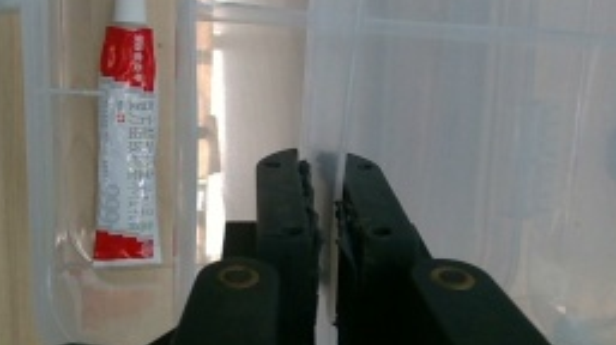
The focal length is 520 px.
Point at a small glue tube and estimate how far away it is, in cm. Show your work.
Pixel: (128, 142)
Opposite edges: (99, 125), (156, 125)
Span in the image = 156 - 99 = 57 px
True span ~ 2.4 cm
Depth = focal length * true span / span in the image = 520 * 2.4 / 57 = 21.9 cm
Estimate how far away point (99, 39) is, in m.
0.233
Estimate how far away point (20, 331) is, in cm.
24.9
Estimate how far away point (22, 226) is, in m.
0.245
